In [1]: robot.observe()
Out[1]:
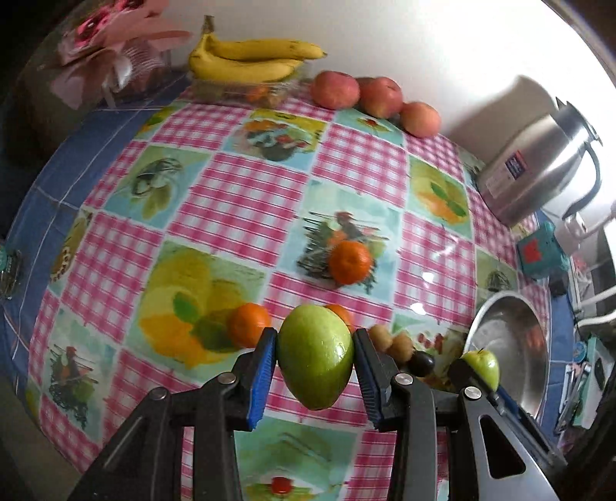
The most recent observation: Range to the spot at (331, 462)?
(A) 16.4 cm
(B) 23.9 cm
A
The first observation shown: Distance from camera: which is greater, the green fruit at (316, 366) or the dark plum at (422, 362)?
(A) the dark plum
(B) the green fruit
A
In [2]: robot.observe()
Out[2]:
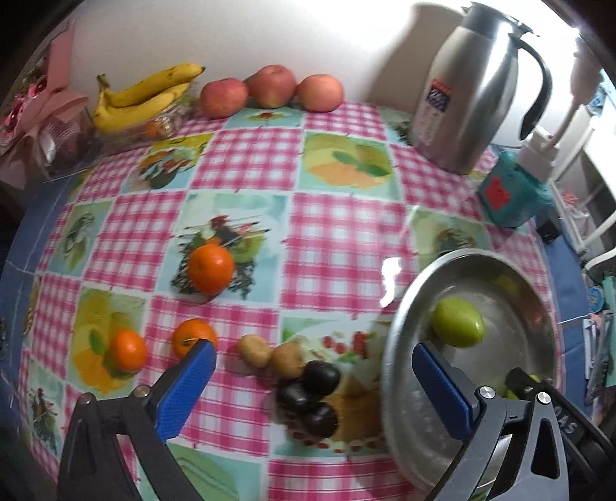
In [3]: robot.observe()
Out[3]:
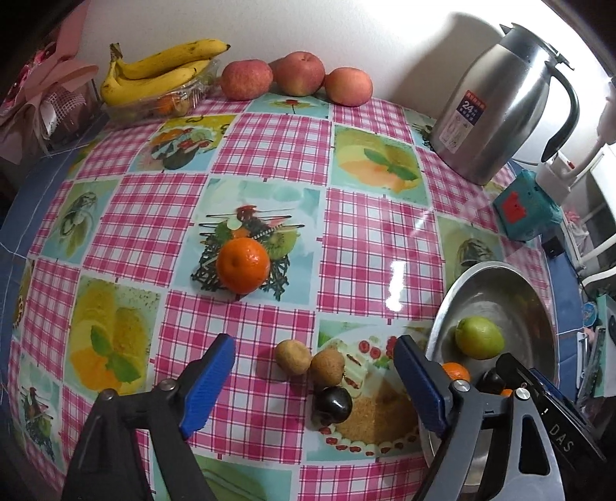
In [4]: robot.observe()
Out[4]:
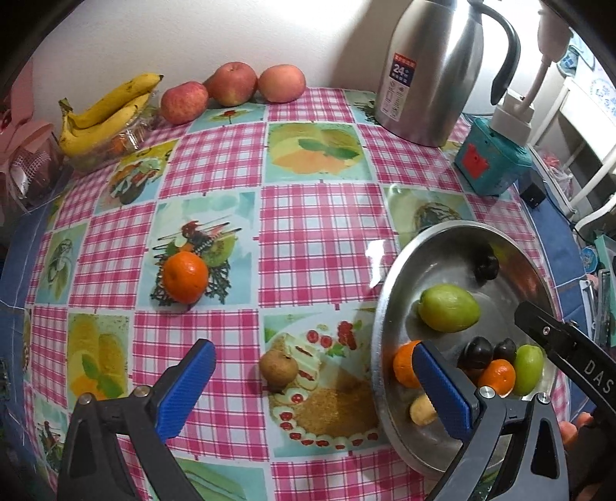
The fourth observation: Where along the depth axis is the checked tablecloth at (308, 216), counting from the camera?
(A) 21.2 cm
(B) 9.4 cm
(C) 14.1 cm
A
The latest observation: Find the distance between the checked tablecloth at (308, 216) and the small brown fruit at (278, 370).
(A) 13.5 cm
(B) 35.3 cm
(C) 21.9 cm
A
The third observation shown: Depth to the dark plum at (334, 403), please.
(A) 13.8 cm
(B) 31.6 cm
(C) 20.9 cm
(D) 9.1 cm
A
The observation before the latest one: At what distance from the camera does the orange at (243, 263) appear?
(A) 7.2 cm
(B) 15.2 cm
B
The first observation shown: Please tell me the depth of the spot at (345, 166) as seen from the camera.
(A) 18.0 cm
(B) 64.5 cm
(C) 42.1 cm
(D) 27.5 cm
D
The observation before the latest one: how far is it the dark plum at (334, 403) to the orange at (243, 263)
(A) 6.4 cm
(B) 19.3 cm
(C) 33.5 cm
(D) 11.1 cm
D
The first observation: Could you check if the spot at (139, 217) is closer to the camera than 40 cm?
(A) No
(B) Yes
B
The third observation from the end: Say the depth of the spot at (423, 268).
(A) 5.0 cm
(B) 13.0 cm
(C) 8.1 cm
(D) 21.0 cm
D
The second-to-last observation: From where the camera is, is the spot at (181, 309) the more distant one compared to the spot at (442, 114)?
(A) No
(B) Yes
A
